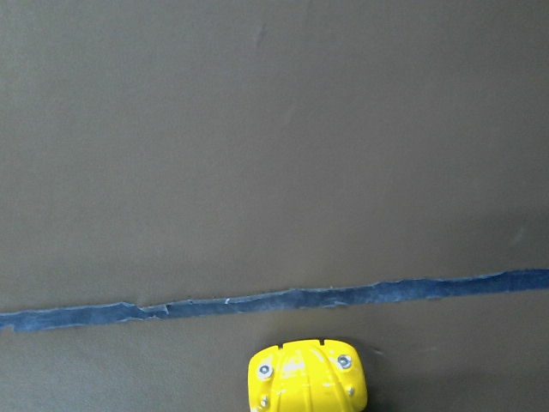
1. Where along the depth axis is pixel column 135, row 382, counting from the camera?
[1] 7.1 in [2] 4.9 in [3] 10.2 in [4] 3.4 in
1
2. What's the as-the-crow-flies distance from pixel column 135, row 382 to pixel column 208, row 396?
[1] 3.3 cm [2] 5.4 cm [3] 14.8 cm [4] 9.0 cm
1
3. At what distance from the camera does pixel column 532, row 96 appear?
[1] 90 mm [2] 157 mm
2
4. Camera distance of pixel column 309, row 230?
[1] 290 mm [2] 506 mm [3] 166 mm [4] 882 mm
3
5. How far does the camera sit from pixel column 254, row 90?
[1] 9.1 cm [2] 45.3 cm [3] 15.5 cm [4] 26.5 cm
3
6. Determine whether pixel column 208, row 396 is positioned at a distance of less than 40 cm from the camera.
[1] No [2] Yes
2
